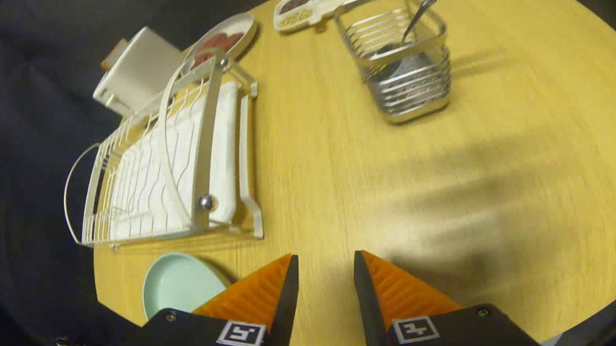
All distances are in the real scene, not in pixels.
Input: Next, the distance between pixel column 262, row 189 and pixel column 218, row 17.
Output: I get 0.651m.
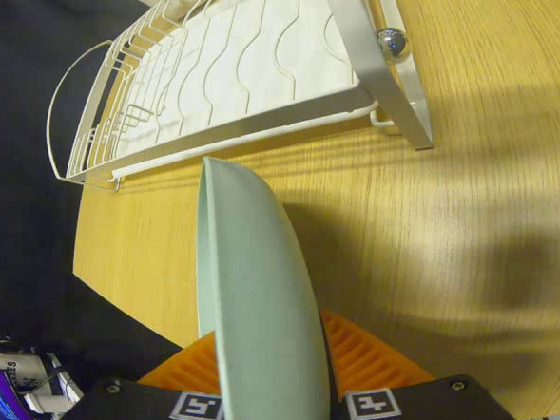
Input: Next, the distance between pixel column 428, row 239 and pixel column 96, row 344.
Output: I get 1.060m.
